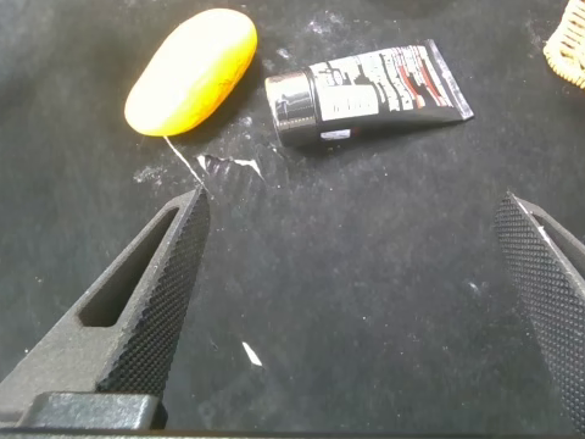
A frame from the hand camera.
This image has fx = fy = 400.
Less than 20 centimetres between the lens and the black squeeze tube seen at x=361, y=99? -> No.
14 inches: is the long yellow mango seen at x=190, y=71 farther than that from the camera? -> No.
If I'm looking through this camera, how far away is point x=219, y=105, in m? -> Looks like 0.329 metres.
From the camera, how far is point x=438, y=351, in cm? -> 21.1 centimetres, roughly.
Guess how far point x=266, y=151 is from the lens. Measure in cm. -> That's 29.7 centimetres.
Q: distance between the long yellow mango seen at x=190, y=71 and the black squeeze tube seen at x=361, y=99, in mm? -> Roughly 129 millimetres in a straight line.
